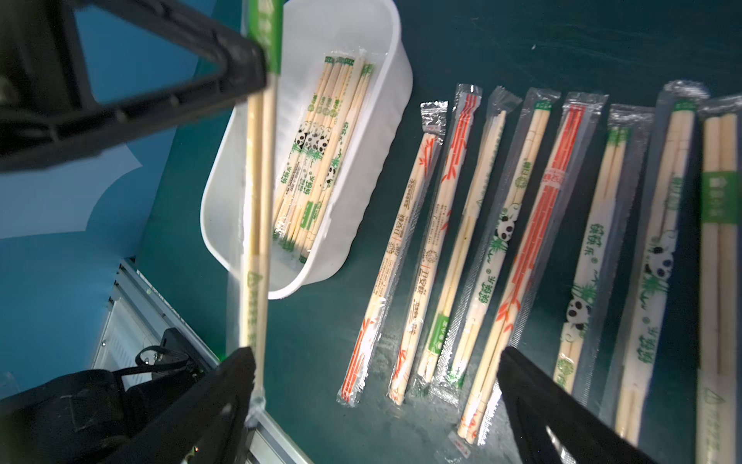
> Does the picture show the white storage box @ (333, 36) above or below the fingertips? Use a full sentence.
In the picture, the white storage box @ (333, 36) is above the fingertips.
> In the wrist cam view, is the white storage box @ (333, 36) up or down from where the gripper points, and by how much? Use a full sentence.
Viewed through the wrist-mounted camera, the white storage box @ (333, 36) is displaced vertically from the gripper's boresight by 13.1 centimeters up.
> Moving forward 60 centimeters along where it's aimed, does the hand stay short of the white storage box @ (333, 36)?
no
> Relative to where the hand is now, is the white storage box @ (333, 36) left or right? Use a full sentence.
To reach the white storage box @ (333, 36), the hand has to go left.
